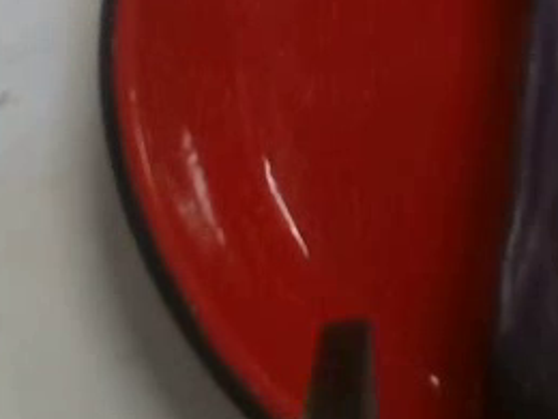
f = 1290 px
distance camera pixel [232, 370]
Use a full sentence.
Pixel [232, 370] appears at a camera distance of 24 centimetres.

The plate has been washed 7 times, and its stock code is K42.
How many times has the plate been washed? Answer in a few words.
7 times

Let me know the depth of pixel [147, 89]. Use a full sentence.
Pixel [147, 89] appears at a camera distance of 27 centimetres.

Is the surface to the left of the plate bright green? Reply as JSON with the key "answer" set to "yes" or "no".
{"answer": "no"}

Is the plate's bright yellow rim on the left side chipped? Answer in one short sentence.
The plate's rim on the left is dark, not bright yellow.

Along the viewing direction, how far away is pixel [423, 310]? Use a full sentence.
Pixel [423, 310] is at a depth of 27 centimetres.

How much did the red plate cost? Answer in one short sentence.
I can't tell the plate's price from the photo.

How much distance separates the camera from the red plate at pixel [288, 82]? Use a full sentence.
The estimated depth of the red plate at pixel [288, 82] from the camera is 30 centimetres.

